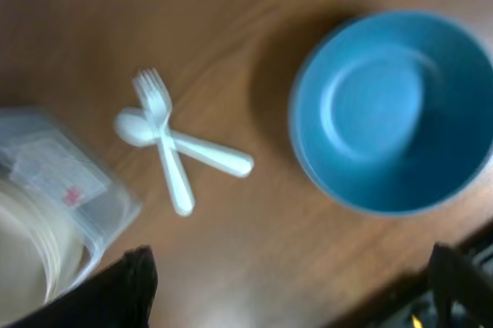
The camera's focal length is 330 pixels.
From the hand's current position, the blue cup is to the right.
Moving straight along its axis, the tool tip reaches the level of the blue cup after 9.6 inches.
